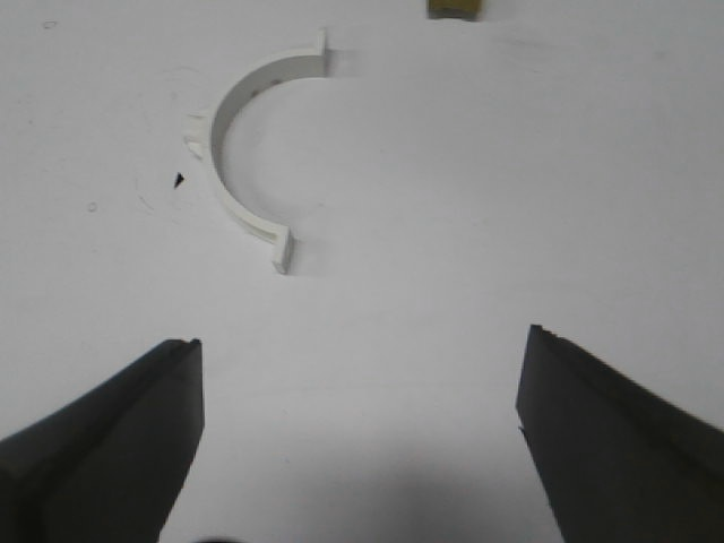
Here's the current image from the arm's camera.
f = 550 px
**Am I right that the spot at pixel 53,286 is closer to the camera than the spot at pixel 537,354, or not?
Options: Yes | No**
No

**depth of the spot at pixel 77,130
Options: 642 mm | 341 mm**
341 mm

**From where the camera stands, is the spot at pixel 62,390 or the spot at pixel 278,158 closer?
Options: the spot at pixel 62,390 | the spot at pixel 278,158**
the spot at pixel 62,390

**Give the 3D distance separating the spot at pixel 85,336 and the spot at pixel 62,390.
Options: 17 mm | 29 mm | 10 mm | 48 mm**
29 mm

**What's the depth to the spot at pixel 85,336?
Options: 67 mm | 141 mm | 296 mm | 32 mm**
296 mm

